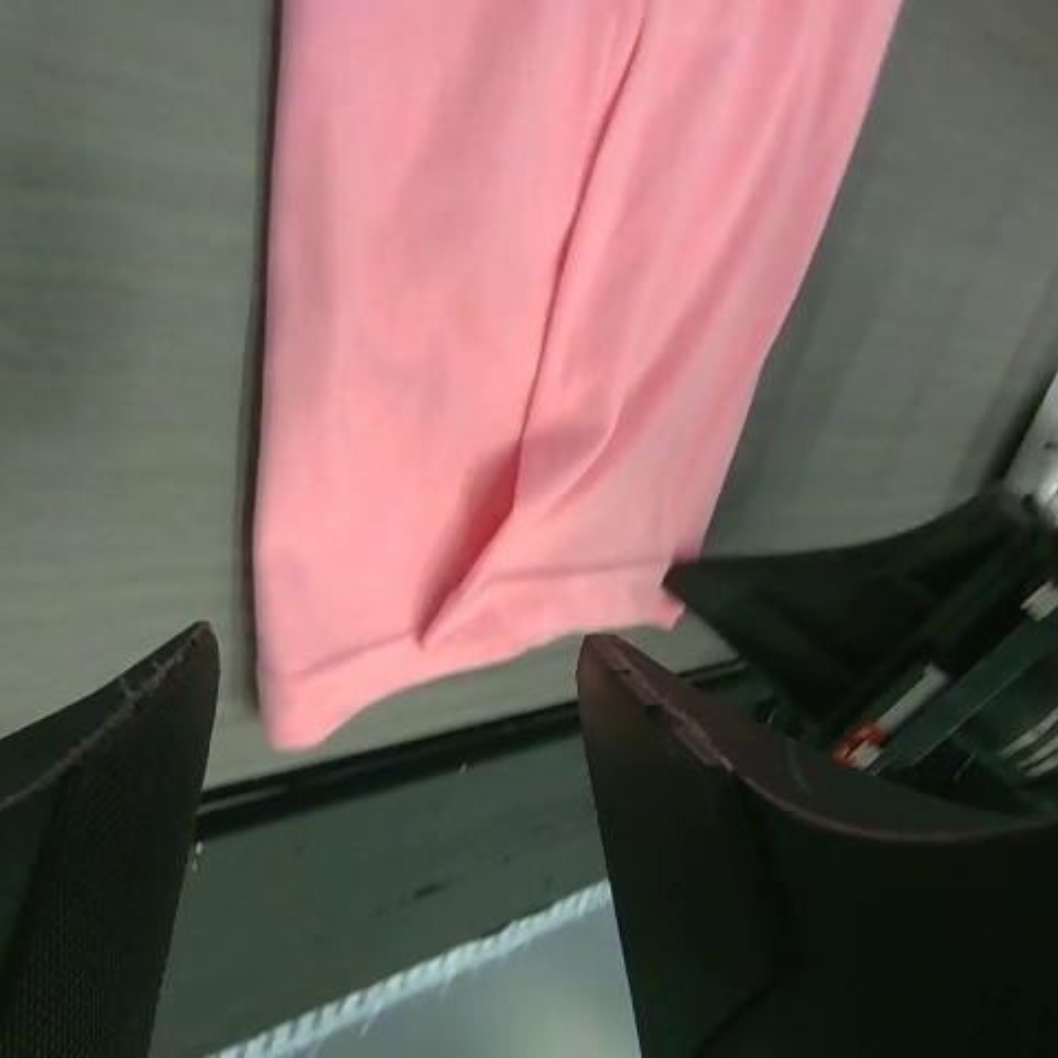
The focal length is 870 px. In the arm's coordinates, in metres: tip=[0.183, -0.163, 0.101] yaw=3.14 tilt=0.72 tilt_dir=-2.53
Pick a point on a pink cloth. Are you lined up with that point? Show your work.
Pink cloth: at (549, 208)
Where the gripper would land if it went straight down: (197, 471)
Gap right in the image: about 0.108 m
Gap up in the image: about 0.054 m
Image right, in the arm's axes = (cos(yaw), sin(yaw)) = (cos(3.14), sin(3.14)) = (-1.000, 0.002)
Image up, in the arm's axes = (-sin(yaw), cos(yaw)) = (-0.002, -1.000)
Move = gap right * image right + gap up * image up = 0.108 * (-1.000, 0.002) + 0.054 * (-0.002, -1.000) = (-0.108, -0.054) m
Goal = tip + move = (0.183, -0.163) + (-0.108, -0.054) = (0.075, -0.217) m
Length of the move = sqrt((-0.108)^2 + (-0.054)^2) = 0.121 m
Lined up (within 0.02 m)? 0.121 >= 0.02, so no
